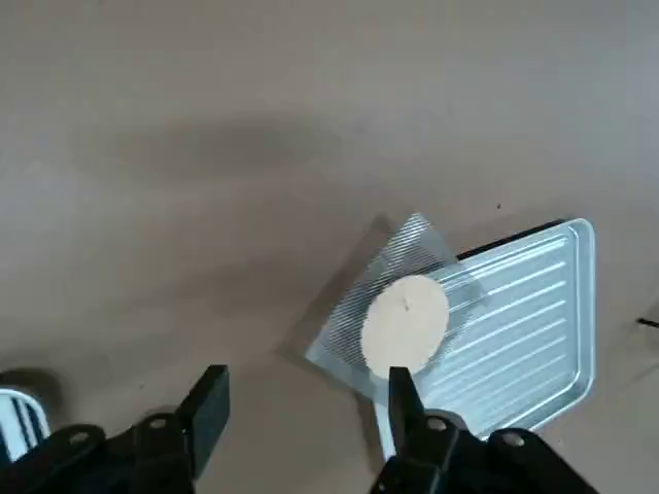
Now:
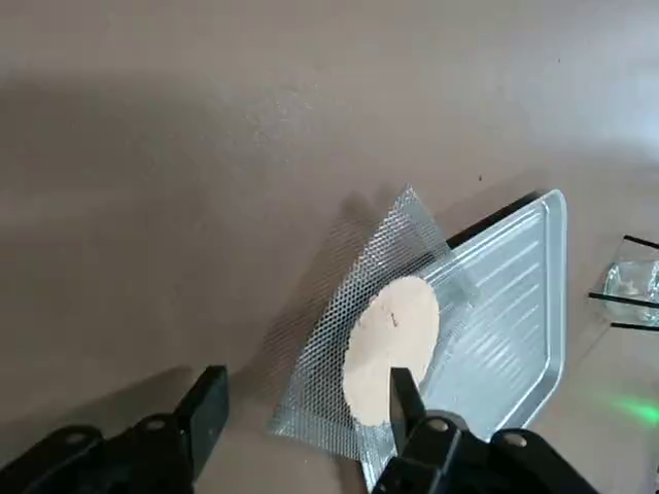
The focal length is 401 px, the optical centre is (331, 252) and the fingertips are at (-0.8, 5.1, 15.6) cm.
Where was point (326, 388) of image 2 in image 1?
[348, 341]
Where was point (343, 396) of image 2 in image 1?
[361, 350]
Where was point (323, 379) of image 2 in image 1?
[346, 334]
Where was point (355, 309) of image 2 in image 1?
[373, 291]
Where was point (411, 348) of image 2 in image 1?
[421, 330]
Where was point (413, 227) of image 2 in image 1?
[422, 240]
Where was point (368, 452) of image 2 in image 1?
[380, 397]
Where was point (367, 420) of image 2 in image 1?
[380, 373]
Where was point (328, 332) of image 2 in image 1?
[351, 304]
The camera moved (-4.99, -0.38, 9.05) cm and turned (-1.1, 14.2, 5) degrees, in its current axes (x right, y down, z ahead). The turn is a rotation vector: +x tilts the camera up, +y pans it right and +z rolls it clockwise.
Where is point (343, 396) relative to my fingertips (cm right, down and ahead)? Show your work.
Same point in image 1: (361, 350)
Lens distortion: small
With the camera's turn undone = (361, 350) rotated by (1.1, -14.2, -5) degrees = (269, 344)
Disparity in x = 269 - 343 = -74 px
Pixels from centre = 269 - 331 = -62 px
Depth = (focal length * move right - pixels from centre * move ahead) / disparity = (401 * (-4.99) - (-62) * 9.05) / (-74) = (-2000.99 - (-561.1)) / (-74) = -1439.89 / (-74) = 19.5 cm
Right of the camera = (x - centre x) * depth / focal length = (343 - 331) * 19.5 / 401 = 0.6 cm
Down from the camera = (y - centre y) * depth / focal length = (396 - 252) * 19.5 / 401 = 7.0 cm
Offset = (right, down, depth) - fingertips = (0.6, 7.0, 19.5) - (-0.8, 5.1, 15.6) = (1.4, 1.9, 3.9) cm
Would closing now pinch that exact spot? no
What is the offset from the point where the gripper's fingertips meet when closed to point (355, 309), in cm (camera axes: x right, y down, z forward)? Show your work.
Same point in image 1: (373, 291)
Lens distortion: small
With the camera's turn undone = (373, 291) rotated by (1.1, -14.2, -5) degrees = (276, 284)
Disparity in x = 276 - 355 = -79 px
Pixels from centre = 276 - 331 = -55 px
Depth = (focal length * move right - pixels from centre * move ahead) / disparity = (401 * (-4.99) - (-55) * 9.05) / (-79) = (-2000.99 - (-497.75)) / (-79) = -1503.24 / (-79) = 19.0 cm
Right of the camera = (x - centre x) * depth / focal length = (355 - 331) * 19.0 / 401 = 1.1 cm
Down from the camera = (y - centre y) * depth / focal length = (309 - 252) * 19.0 / 401 = 2.7 cm
Offset = (right, down, depth) - fingertips = (1.1, 2.7, 19.0) - (-0.8, 5.1, 15.6) = (1.9, -2.4, 3.4) cm
Would closing now pinch that exact spot? no
